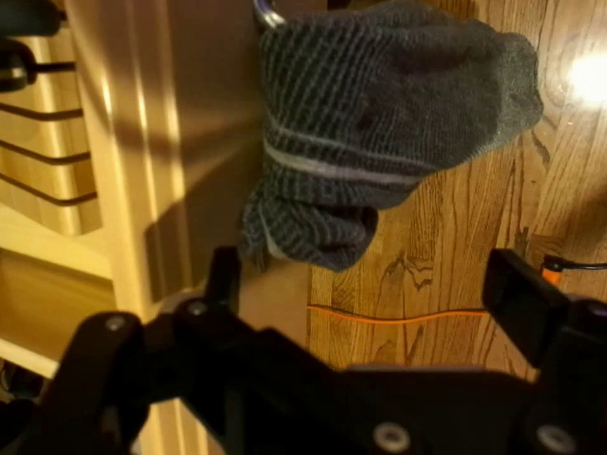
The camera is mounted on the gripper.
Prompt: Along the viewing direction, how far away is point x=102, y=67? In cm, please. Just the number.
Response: 12.8

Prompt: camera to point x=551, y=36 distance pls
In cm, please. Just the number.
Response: 82.3

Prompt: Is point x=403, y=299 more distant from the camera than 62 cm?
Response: Yes

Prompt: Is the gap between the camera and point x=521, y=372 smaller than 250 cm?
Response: Yes

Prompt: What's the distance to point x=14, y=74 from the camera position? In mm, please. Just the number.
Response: 196

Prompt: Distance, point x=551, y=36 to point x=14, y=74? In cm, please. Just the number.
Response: 87.4

